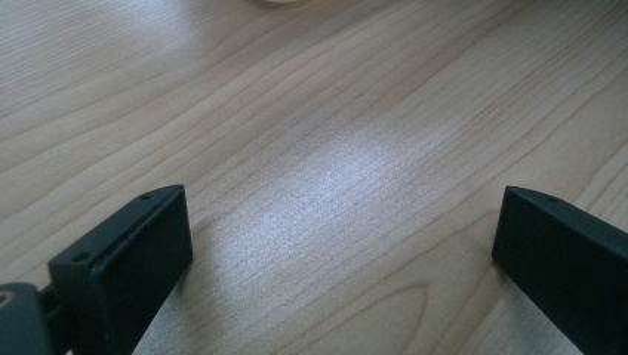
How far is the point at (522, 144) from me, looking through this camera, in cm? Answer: 11.5
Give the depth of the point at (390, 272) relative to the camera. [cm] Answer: 9.6
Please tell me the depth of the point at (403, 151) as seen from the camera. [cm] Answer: 11.4
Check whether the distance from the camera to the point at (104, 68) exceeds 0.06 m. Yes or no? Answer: yes
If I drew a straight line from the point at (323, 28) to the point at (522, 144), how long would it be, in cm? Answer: 9.3
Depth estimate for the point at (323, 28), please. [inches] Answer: 5.6
